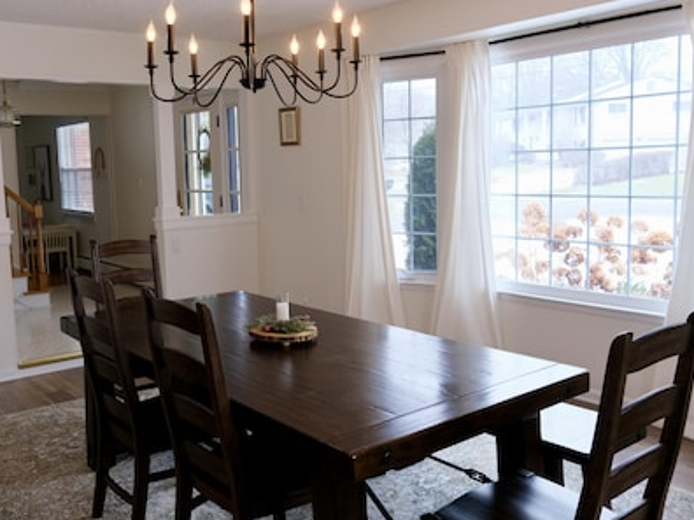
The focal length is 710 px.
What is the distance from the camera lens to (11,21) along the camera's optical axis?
446cm

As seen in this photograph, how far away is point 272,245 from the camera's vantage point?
5.87 m

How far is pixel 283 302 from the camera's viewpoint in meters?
2.94

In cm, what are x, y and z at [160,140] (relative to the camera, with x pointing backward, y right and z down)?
(-532, -143, -91)

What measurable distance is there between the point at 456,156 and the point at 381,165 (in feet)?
1.94

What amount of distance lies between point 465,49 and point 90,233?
6342mm

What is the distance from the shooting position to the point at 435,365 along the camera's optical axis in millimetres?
2399

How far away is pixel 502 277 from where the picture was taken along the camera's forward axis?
184 inches

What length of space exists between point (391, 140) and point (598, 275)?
1652mm

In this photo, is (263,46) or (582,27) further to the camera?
(263,46)

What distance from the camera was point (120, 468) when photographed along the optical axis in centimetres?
330

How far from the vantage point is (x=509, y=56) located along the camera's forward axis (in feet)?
14.5

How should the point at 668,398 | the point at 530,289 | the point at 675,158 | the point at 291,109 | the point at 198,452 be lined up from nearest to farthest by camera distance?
the point at 668,398
the point at 198,452
the point at 675,158
the point at 530,289
the point at 291,109

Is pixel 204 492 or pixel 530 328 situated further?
pixel 530 328

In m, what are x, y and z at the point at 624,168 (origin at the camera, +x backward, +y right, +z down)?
(-4.01, 1.50, -0.50)

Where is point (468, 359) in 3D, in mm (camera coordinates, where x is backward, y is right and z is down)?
(-2459, 406, 336)

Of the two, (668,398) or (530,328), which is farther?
(530,328)

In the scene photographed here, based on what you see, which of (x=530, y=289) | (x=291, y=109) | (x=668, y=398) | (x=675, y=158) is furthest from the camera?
(x=291, y=109)

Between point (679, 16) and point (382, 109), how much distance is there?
192cm

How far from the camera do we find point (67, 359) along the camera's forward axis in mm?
4990

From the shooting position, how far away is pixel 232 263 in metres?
5.86

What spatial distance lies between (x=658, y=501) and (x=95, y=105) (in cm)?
789

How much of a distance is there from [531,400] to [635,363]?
0.54m
